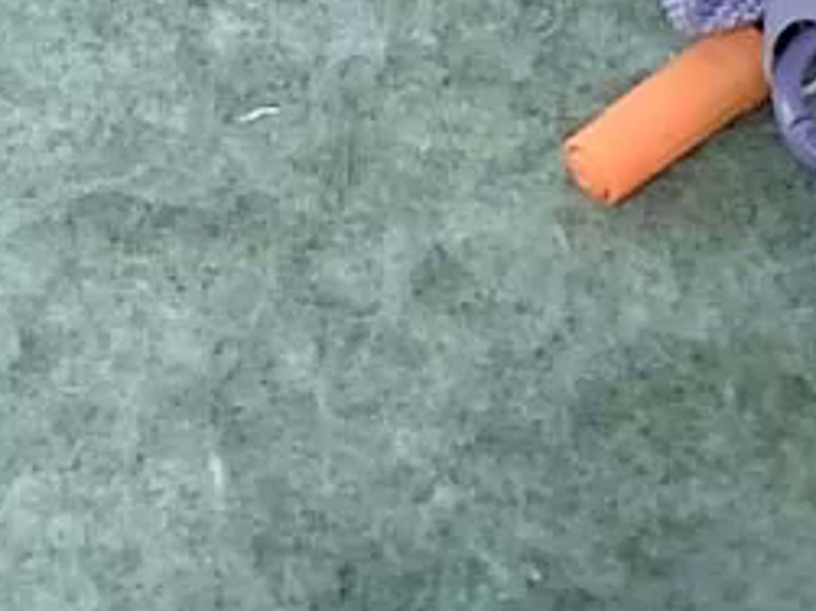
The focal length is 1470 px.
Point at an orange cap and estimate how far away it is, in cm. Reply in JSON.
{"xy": [710, 82], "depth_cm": 17.2}
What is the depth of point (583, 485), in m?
0.170
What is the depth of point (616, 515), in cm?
16.9
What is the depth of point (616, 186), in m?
0.174
